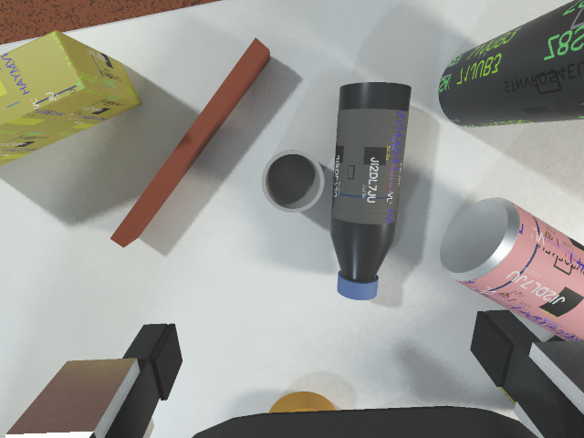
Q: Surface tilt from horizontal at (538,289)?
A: 16 degrees
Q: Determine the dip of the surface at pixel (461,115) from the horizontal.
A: 90 degrees
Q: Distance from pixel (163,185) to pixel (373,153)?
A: 14 centimeters
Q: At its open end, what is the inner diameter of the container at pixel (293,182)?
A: 4 centimeters
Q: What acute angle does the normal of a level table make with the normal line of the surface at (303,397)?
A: 90 degrees
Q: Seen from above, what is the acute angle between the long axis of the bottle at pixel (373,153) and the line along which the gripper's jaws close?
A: 86 degrees
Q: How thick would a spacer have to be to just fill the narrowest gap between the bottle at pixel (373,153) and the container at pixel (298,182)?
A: 1 centimeter
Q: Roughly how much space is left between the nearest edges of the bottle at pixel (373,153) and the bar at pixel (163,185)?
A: 5 centimeters
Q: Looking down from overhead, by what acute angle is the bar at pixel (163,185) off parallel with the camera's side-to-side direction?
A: 51 degrees
